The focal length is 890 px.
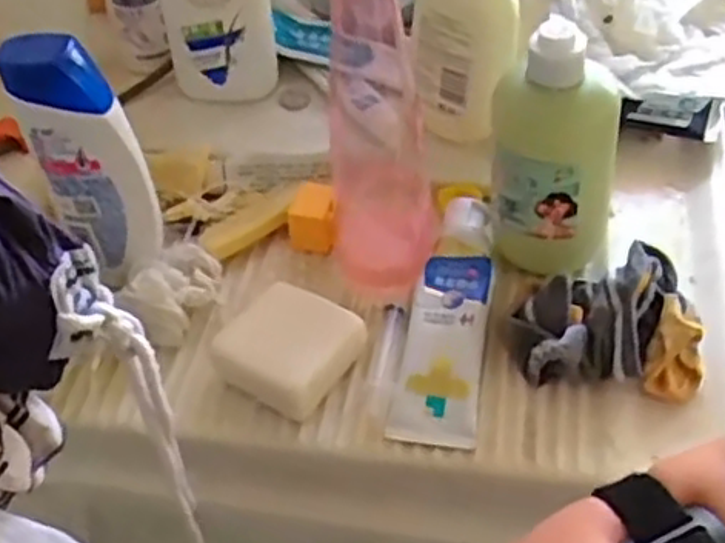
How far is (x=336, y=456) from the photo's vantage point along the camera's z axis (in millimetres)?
485

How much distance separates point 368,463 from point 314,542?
0.076 m

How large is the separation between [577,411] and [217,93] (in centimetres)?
35.1

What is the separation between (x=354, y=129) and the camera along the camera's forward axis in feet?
1.986

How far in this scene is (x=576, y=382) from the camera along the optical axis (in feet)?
1.615

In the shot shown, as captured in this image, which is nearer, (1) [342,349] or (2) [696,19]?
(1) [342,349]

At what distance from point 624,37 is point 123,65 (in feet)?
1.233

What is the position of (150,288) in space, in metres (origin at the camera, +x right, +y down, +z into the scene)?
(-0.123, 0.010, 0.522)

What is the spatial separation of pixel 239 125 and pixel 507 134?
24.2cm

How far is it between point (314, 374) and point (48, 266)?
0.684 feet

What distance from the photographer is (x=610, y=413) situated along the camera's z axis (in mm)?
482

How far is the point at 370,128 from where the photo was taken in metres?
0.626

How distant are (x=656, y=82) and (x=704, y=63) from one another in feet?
0.154

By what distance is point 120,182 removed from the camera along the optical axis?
512 mm

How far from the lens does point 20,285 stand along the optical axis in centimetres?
28.9

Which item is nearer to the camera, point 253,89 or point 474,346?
point 474,346

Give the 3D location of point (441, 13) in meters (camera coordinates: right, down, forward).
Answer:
(0.049, -0.161, 0.555)

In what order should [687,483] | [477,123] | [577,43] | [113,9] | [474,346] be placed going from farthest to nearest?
[113,9]
[477,123]
[474,346]
[577,43]
[687,483]

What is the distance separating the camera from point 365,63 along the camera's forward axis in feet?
2.057

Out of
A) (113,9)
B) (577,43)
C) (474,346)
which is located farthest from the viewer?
(113,9)

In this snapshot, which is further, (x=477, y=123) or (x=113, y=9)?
(x=113, y=9)

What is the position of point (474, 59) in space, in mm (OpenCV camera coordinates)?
(72, -137, 572)

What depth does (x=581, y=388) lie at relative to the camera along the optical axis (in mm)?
490
